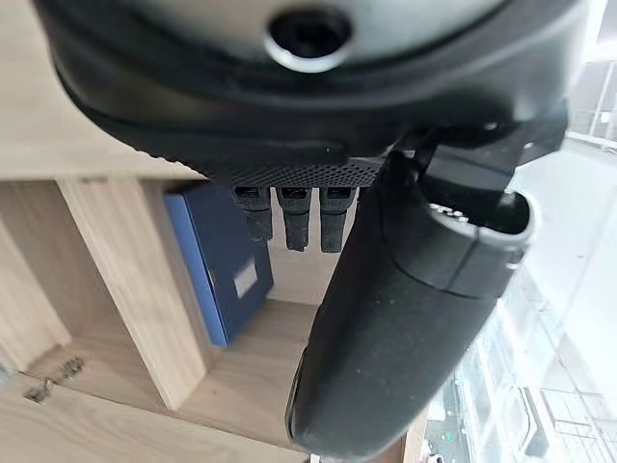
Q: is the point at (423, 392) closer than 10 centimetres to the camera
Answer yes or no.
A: Yes
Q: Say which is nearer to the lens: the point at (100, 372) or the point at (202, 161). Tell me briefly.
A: The nearer one is the point at (202, 161).
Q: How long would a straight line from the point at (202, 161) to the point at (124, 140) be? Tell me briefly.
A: Roughly 1.5 centimetres.
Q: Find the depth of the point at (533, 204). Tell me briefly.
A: Roughly 5.6 centimetres.
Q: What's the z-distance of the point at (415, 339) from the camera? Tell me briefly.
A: Maybe 6.1 centimetres.
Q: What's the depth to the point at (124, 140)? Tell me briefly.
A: About 5.8 centimetres from the camera.
